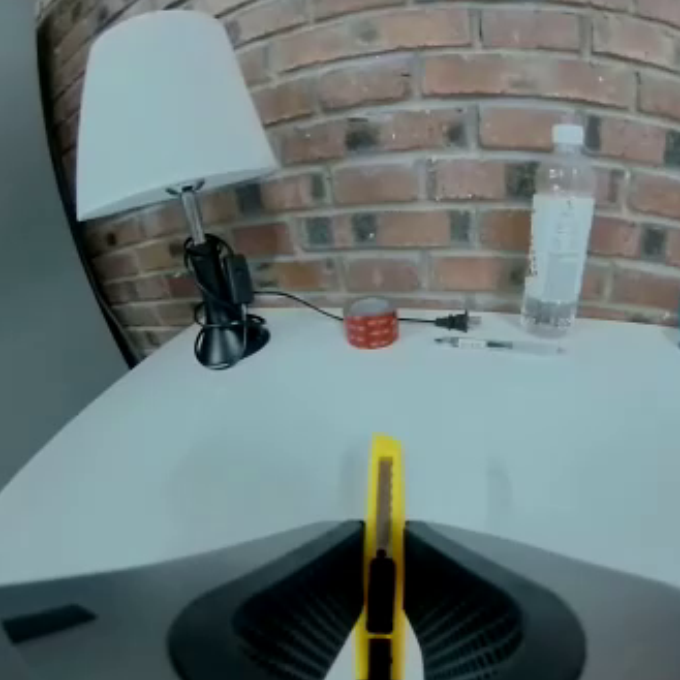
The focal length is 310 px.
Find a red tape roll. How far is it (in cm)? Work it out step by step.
Position in the image: (373, 317)
Edge pixels: (344, 323), (397, 323)
Size in pixels = 397 - 344 = 53 px
True size ~ 6.0 cm
Distance from the camera = focal length * true size / size in pixels = 310 * 6.0 / 53 = 35.1 cm
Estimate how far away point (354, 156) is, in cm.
33.5
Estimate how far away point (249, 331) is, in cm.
36.4
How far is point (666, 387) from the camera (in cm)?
25.4
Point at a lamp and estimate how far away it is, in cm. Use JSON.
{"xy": [170, 122], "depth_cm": 18.1}
